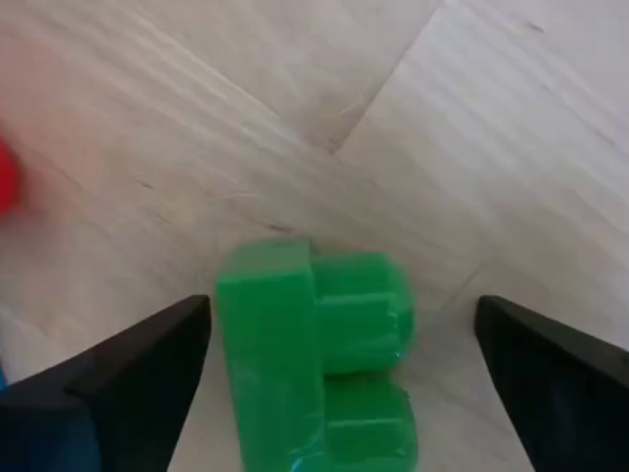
<question>I'm trying to tell which is farther from the camera, the spot at pixel 39,353 or the spot at pixel 549,248.</question>
<answer>spot at pixel 39,353</answer>
<question>Does the camera see the spot at pixel 287,388 from a shorter distance than the spot at pixel 399,181? (Y/N)</question>
<answer>Y</answer>
<question>distance camera the spot at pixel 140,190
(in centimeters)</question>
<answer>11.3</answer>
